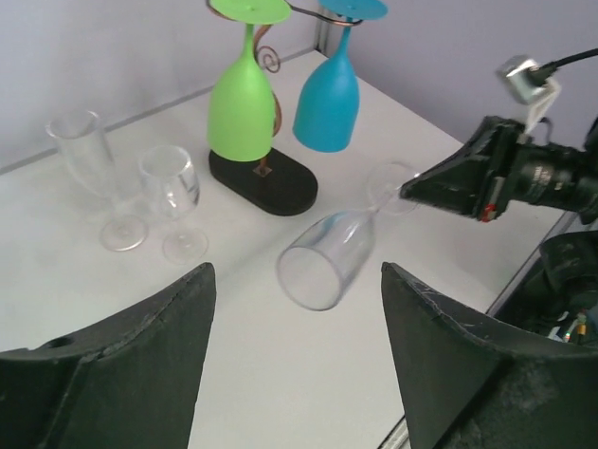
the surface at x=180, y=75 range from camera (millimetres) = 792
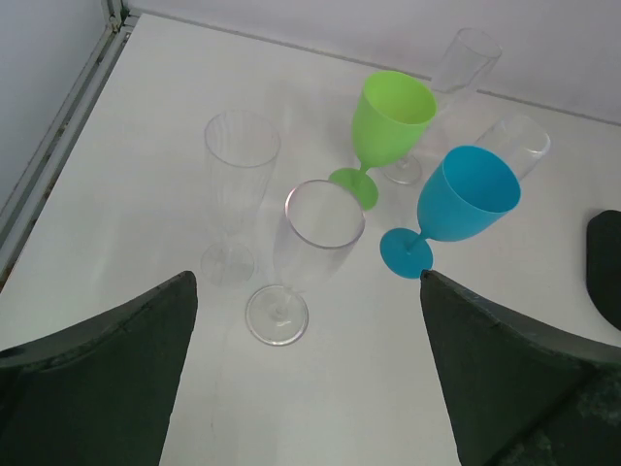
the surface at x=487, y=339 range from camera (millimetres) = 93
